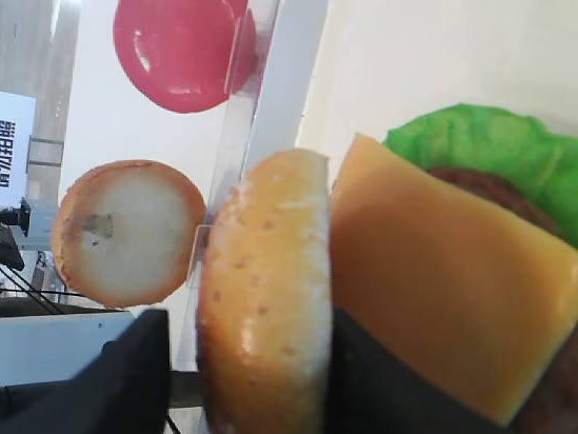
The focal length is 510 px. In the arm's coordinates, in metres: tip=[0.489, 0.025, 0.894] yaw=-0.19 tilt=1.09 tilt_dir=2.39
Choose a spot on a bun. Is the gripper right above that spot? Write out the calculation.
Bun: pixel (130, 218)
Going straight down, the gripper lands at: (394, 334)
Error right in the picture ≈ -0.187 m
Error up in the picture ≈ 0.056 m
Picture right, in the arm's axes = (cos(yaw), sin(yaw)) = (cos(-0.19), sin(-0.19)) = (0.982, -0.189)
Picture up, in the arm's axes = (-sin(yaw), cos(yaw)) = (0.189, 0.982)
Move = error right * picture right + error up * picture up = -0.187 * (0.982, -0.189) + 0.056 * (0.189, 0.982) = (-0.173, 0.090) m
Goal = tip + move = (0.489, 0.025) + (-0.173, 0.090) = (0.316, 0.115) m
Length of the move = sqrt((-0.173)^2 + 0.090^2) = 0.195 m
Lined up (within 0.02 m)? 0.195 >= 0.02, so no
